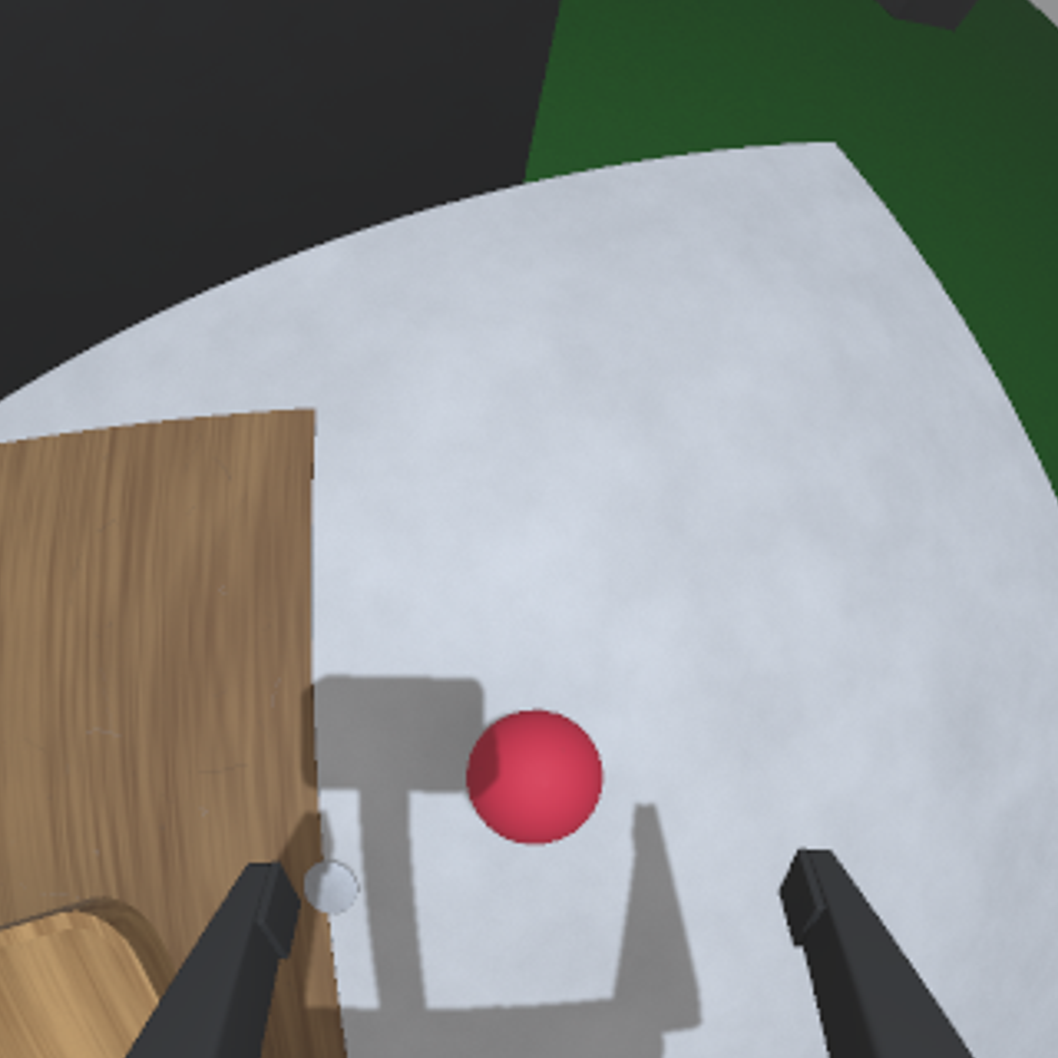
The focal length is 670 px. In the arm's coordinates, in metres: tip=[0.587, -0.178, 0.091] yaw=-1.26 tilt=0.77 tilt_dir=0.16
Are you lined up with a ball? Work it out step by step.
Ball: at (533, 778)
Where the gripper would land if lowered straight down: (504, 829)
Offset right in the image ≈ 0.007 m
Offset up in the image ≈ 0.016 m
Image right, in the arm's axes = (cos(yaw), sin(yaw)) = (cos(-1.26), sin(-1.26)) = (0.306, -0.952)
Image up, in the arm's axes = (-sin(yaw), cos(yaw)) = (0.952, 0.306)
Move = offset right * image right + offset up * image up = 0.007 * (0.306, -0.952) + 0.016 * (0.952, 0.306) = (0.017, -0.002) m
Goal = tip + move = (0.587, -0.178) + (0.017, -0.002) = (0.604, -0.180) m
Distance to move = sqrt(0.017^2 + (-0.002)^2) = 0.017 m
Lined up (within 0.02 m)? 0.017 < 0.02, so yes
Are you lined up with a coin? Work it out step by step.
Coin: at (332, 887)
Where the gripper would land if lowered straight down: (504, 829)
Offset right in the image ≈ -0.058 m
Offset up in the image ≈ -0.026 m
Image right, in the arm's axes = (cos(yaw), sin(yaw)) = (cos(-1.26), sin(-1.26)) = (0.306, -0.952)
Image up, in the arm's axes = (-sin(yaw), cos(yaw)) = (0.952, 0.306)
Move = offset right * image right + offset up * image up = -0.058 * (0.306, -0.952) + (-0.026) * (0.952, 0.306) = (-0.042, 0.047) m
Goal = tip + move = (0.587, -0.178) + (-0.042, 0.047) = (0.545, -0.131) m
Distance to move = sqrt((-0.042)^2 + 0.047^2) = 0.063 m
Lined up (within 0.02 m)? 0.063 >= 0.02, so no
